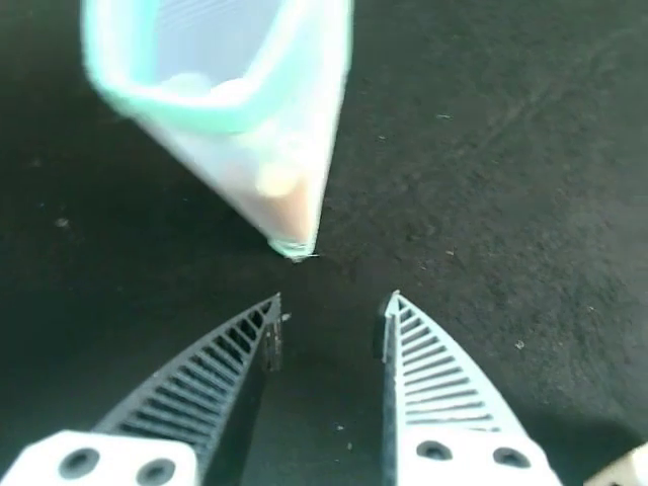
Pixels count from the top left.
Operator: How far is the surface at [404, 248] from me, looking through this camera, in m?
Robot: 0.278
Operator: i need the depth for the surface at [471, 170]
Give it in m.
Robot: 0.283
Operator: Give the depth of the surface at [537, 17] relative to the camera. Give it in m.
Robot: 0.294
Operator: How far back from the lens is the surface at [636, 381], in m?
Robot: 0.267
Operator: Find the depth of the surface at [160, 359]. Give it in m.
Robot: 0.271
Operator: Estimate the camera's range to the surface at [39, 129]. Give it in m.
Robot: 0.293
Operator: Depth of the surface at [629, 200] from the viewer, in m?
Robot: 0.279
